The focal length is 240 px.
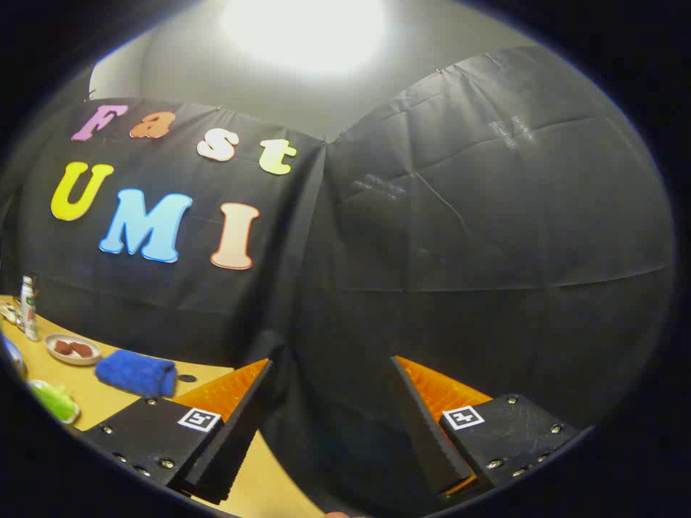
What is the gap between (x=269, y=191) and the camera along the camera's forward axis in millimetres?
992

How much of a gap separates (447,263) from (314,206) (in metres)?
0.789

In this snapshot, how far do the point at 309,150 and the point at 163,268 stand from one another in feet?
3.229

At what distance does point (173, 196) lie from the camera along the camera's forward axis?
28.86 inches

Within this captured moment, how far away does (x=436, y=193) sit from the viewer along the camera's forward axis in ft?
1.652

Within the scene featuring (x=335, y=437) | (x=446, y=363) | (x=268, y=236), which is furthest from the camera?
(x=268, y=236)

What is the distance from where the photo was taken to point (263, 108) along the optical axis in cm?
103.7

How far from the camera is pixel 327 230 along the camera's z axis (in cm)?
93.6

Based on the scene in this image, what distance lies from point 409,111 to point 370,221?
47.2cm

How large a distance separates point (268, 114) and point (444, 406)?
152.7 centimetres

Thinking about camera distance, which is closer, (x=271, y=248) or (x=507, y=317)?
(x=507, y=317)

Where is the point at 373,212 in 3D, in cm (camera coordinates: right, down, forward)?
(8.7, -16.1, 69.8)

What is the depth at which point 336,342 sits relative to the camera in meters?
0.707

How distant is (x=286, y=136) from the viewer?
1.095m

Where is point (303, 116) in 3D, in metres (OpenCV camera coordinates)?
(-0.234, -0.977, 1.148)

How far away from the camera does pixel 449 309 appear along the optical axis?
0.419 metres

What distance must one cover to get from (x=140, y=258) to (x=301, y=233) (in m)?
0.701

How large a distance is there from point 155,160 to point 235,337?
944 millimetres

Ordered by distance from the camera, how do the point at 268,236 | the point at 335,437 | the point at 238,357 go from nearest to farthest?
the point at 335,437
the point at 238,357
the point at 268,236

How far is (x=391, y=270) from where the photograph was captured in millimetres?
586

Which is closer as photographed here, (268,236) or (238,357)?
(238,357)

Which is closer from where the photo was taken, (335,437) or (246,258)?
(335,437)

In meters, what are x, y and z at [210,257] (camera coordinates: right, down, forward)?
(-0.511, -0.012, 0.794)
